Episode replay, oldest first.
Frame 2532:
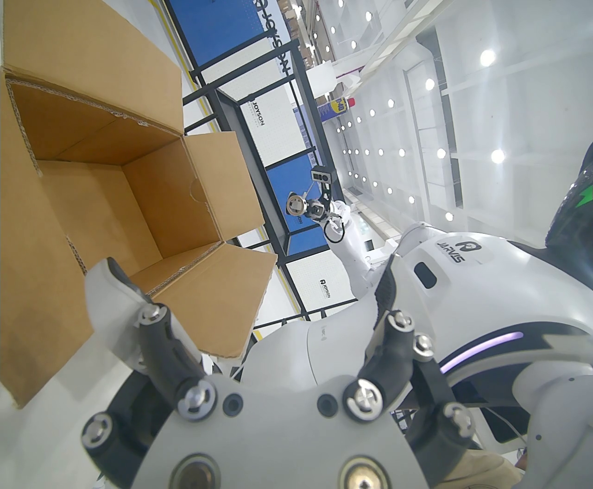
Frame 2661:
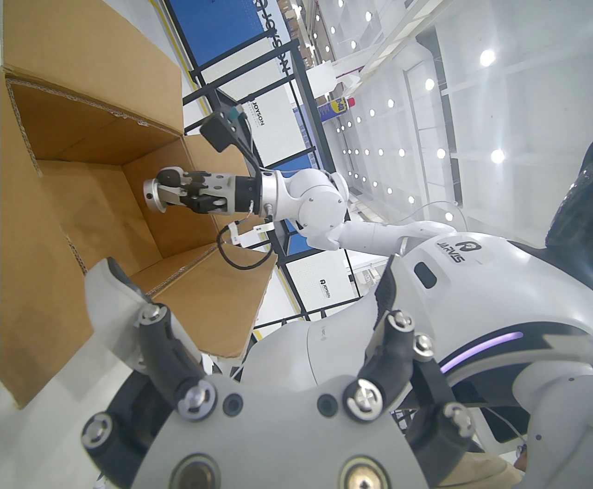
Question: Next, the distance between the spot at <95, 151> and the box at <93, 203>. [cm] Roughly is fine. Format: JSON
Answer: {"value_cm": 9}

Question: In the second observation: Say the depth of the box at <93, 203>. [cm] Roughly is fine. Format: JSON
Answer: {"value_cm": 37}

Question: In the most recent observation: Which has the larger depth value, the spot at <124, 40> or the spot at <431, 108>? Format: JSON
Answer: {"value": "spot at <431, 108>"}

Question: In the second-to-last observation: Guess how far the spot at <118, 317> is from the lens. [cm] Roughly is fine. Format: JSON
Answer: {"value_cm": 8}

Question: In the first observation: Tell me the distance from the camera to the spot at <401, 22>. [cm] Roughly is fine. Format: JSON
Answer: {"value_cm": 331}

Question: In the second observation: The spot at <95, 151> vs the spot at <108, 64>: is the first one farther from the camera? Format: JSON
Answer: {"value": true}

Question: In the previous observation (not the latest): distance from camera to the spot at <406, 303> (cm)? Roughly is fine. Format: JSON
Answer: {"value_cm": 9}

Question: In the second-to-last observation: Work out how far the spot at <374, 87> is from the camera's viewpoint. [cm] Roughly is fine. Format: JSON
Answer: {"value_cm": 534}

